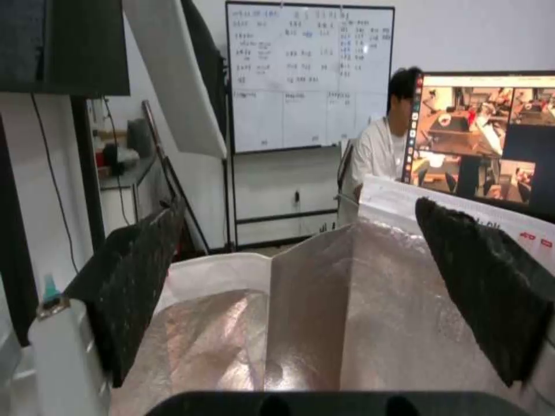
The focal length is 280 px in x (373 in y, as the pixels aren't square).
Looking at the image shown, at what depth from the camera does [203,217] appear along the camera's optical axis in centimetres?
292.5

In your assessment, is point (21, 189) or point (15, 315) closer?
point (15, 315)

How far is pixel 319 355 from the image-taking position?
312mm

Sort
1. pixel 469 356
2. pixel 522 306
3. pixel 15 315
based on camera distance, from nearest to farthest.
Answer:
pixel 522 306, pixel 469 356, pixel 15 315

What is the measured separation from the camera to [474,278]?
0.09 meters

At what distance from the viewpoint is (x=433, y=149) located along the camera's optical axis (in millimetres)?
1169

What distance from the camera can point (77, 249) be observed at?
1.17 meters

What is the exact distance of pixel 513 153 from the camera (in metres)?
1.04

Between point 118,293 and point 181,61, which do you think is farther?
point 181,61

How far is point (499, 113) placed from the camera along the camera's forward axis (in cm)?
106.3

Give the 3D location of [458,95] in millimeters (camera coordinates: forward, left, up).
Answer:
(1136, -732, 336)

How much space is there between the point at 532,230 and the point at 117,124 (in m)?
2.84

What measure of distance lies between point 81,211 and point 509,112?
1.77 m

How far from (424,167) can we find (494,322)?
4.072ft

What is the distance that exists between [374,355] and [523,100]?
1156mm

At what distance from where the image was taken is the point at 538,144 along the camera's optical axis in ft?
3.29

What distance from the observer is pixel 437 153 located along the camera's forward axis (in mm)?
1161

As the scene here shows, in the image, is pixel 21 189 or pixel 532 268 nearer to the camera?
pixel 532 268

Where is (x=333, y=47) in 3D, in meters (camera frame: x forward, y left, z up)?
(2.755, -0.547, 1.161)

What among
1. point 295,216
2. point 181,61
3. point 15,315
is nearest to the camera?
point 15,315

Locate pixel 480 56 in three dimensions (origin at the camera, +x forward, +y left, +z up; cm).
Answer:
(329.1, -238.1, 131.5)

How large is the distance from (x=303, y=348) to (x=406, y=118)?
1.80 metres
